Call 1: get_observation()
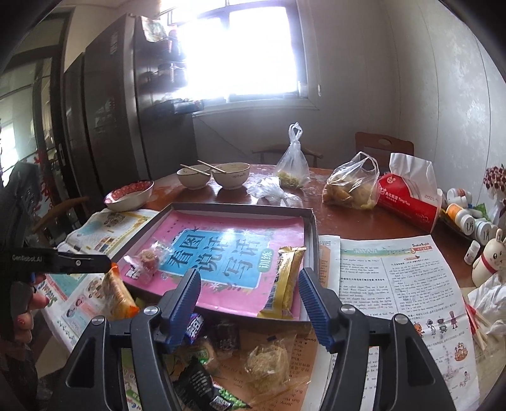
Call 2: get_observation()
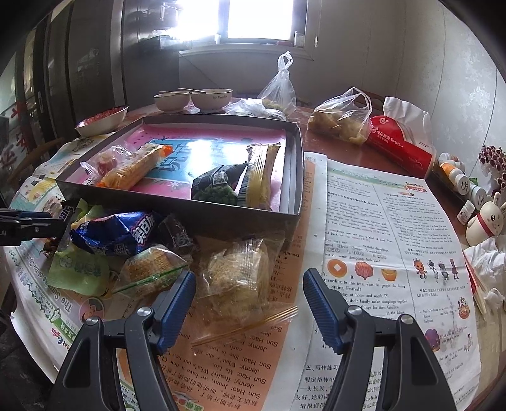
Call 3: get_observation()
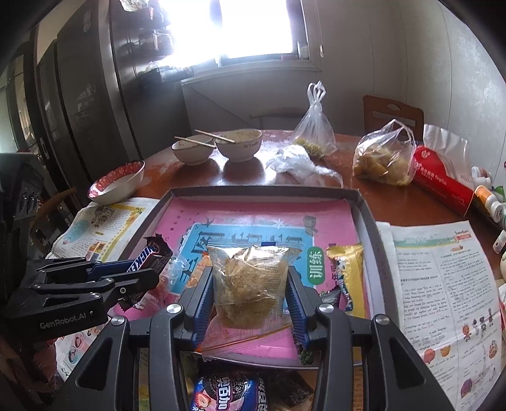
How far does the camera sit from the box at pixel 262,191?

287 mm

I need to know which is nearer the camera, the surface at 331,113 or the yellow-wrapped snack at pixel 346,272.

the yellow-wrapped snack at pixel 346,272

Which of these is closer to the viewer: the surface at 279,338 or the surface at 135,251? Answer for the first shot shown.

the surface at 279,338

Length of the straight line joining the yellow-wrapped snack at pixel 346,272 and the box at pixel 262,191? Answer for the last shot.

173 mm

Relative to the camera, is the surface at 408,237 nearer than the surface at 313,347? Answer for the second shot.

no

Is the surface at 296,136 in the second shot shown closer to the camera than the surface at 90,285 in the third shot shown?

no

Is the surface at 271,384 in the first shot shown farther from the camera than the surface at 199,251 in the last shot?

no

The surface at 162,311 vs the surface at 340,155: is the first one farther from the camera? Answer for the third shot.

no

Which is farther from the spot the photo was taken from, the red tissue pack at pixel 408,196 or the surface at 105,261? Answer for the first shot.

the red tissue pack at pixel 408,196

